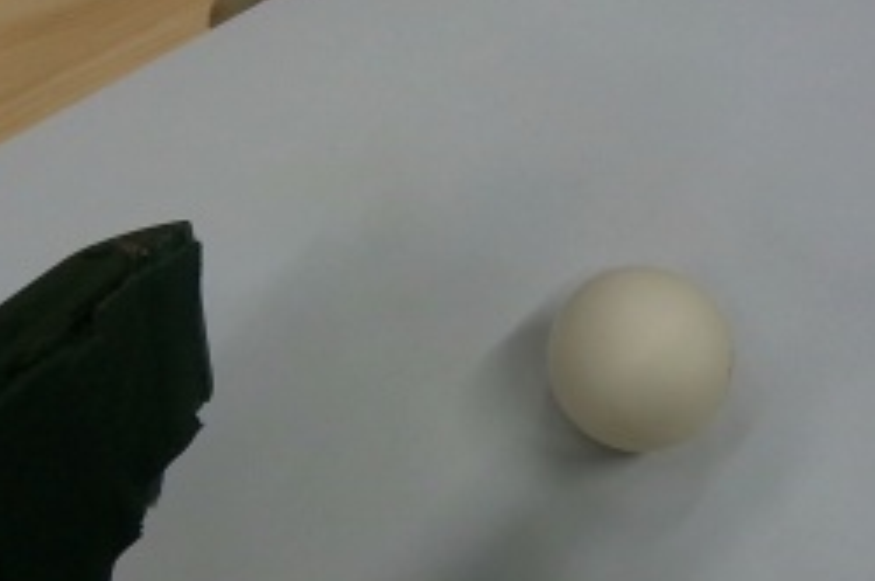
How much jaw opening does the ball at (x=642, y=355) require in m? Leave out the unit. 0.039
The white mat at (x=817, y=71) — depth in m? Leave out the unit. 0.254
depth of the ball at (x=642, y=355)
I need it in m. Leave out the unit. 0.152
